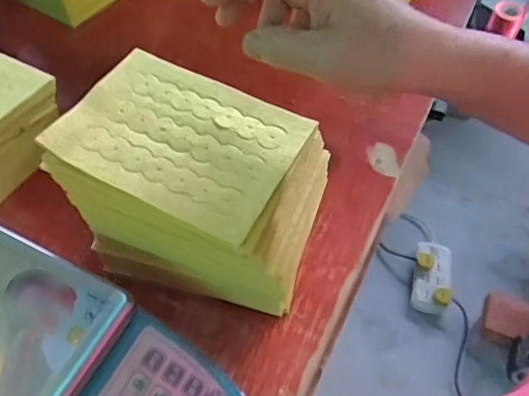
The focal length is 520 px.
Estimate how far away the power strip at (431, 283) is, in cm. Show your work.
Edge pixels: (437, 243), (429, 314)
Physical span: about 19.9 cm
Span in the image = sqrt((437 - 429)^2 + (314 - 243)^2) = 71 px
Distance = focal length * physical span / span in the image = 520 * 19.9 / 71 = 145.7 cm
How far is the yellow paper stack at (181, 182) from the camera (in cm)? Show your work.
Edge pixels: (37, 136), (315, 219)
Physical span: about 23.0 cm
Span in the image = sqrt((315 - 37)^2 + (219 - 136)^2) = 290 px
Distance = focal length * physical span / span in the image = 520 * 23.0 / 290 = 41.2 cm
